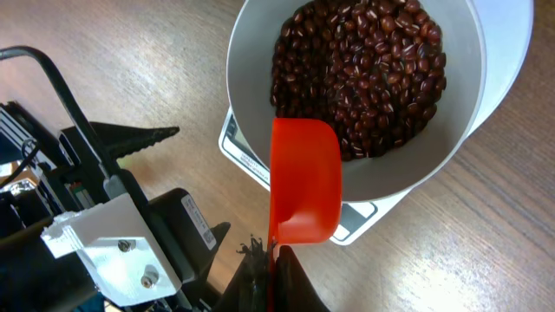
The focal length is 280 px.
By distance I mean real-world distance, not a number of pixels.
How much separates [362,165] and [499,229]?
12.3 centimetres

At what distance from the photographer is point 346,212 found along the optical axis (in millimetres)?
229

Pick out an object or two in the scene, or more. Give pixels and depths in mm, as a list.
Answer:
- beans (364, 70): 155 mm
- bowl (251, 52): 160 mm
- orange scoop (303, 181): 100 mm

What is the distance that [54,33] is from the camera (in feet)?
1.165

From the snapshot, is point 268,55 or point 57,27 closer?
point 268,55

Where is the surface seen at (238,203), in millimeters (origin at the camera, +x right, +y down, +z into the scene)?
(-40, 52, 309)

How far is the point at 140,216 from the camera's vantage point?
125mm

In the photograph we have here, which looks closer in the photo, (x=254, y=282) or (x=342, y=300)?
(x=254, y=282)

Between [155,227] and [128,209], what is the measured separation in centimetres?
1.4

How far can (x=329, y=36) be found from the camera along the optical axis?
0.513ft

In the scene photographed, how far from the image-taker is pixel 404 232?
232 millimetres

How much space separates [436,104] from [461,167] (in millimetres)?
78

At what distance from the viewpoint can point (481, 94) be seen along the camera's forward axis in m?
0.104

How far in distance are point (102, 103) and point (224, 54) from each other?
20.8 centimetres

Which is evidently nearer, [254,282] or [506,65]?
[254,282]

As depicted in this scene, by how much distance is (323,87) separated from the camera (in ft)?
0.552

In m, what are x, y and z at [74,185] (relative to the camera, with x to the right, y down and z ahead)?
(-0.114, 0.017, 0.159)

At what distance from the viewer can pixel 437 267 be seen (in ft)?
0.752
